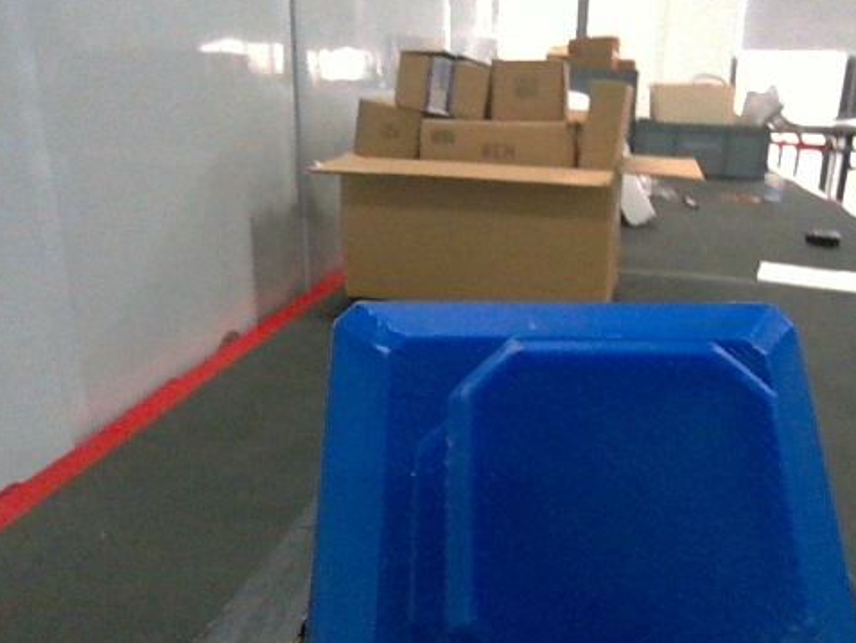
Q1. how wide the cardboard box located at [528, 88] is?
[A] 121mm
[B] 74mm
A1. A

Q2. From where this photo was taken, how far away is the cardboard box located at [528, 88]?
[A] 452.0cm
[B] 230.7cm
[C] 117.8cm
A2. C

